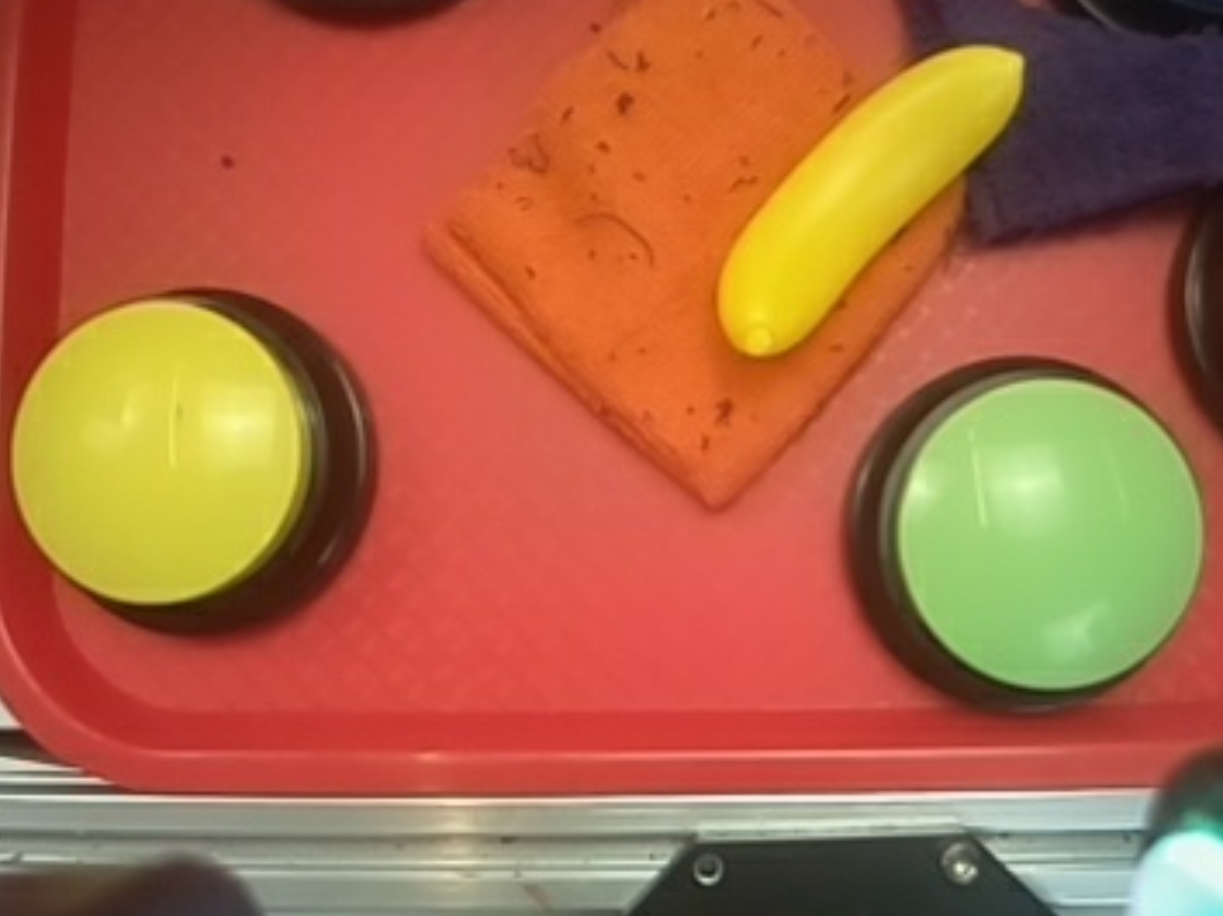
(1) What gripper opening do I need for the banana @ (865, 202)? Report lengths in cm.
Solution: Maybe 2.7 centimeters.
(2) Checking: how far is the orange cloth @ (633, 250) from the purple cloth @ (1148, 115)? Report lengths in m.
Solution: Approximately 0.129 meters.
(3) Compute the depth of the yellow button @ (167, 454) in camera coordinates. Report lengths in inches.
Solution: Maybe 9.8 inches.
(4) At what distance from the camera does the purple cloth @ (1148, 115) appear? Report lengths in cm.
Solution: 27.2 centimeters from the camera.
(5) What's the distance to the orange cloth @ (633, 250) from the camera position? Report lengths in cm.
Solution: Its depth is about 27.0 centimeters.
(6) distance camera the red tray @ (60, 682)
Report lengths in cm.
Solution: Roughly 27.0 centimeters.
